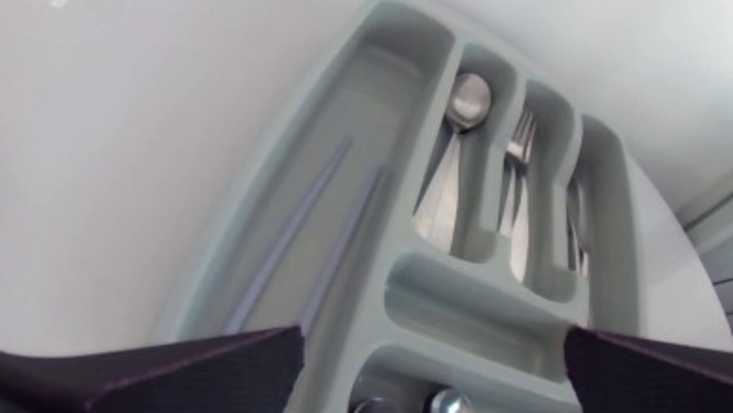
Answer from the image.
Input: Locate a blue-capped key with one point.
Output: Not in the image
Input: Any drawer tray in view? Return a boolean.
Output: True
